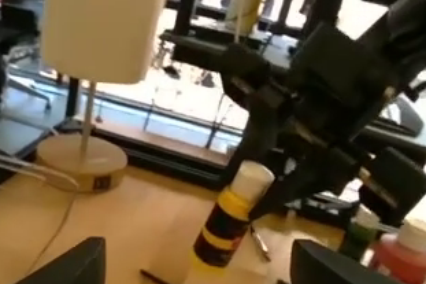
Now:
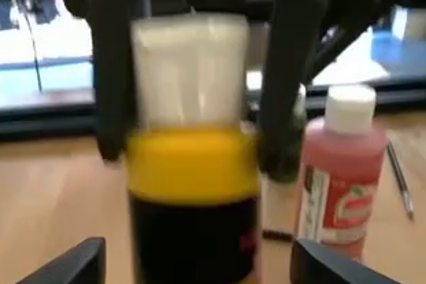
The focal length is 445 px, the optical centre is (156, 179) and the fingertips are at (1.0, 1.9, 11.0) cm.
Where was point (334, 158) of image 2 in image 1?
[397, 261]
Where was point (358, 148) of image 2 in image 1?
[414, 259]
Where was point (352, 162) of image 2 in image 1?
[408, 268]
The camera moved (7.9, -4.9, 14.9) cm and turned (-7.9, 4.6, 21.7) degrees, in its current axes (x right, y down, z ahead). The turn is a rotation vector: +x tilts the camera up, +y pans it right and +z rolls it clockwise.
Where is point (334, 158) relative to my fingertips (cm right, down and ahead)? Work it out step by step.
In image 1: (397, 261)
Lens distortion: small
With the camera's turn undone = (397, 261) rotated by (7.9, -4.6, -21.7) degrees = (354, 114)
Disparity in y = 114 - 158 = -44 px
Pixels from centre = 114 - 179 = -65 px
Depth = (focal length * move down - pixels from centre * move ahead) / disparity = (445 * (-4.9) - (-65) * 14.9) / (-44) = (-2180.5 - (-968.5)) / (-44) = -1212 / (-44) = 27.5 cm
Right of the camera = (x - centre x) * depth / focal length = (334 - 156) * 27.5 / 445 = 11.0 cm
Down from the camera = (y - centre y) * depth / focal length = (158 - 179) * 27.5 / 445 = -1.3 cm
From the fingertips = (right, down, depth) - fingertips = (11.0, -1.3, 27.5) - (1.0, 1.9, 11.0) = (10.0, -3.2, 16.5) cm
Between the fingers? no
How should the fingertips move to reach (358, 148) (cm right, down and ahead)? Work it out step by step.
In image 1: (414, 259)
Lens distortion: small
With the camera's turn undone = (414, 259) rotated by (7.9, -4.6, -21.7) degrees = (368, 106)
Disparity in y = 106 - 148 = -42 px
Pixels from centre = 106 - 179 = -73 px
Depth = (focal length * move down - pixels from centre * move ahead) / disparity = (445 * (-4.9) - (-73) * 14.9) / (-42) = (-2180.5 - (-1087.7)) / (-42) = -1092.8 / (-42) = 26.0 cm
Right of the camera = (x - centre x) * depth / focal length = (358 - 156) * 26.0 / 445 = 11.8 cm
Down from the camera = (y - centre y) * depth / focal length = (148 - 179) * 26.0 / 445 = -1.8 cm
From the fingertips = (right, down, depth) - fingertips = (11.8, -1.8, 26.0) - (1.0, 1.9, 11.0) = (10.8, -3.7, 15.0) cm
Between the fingers? no
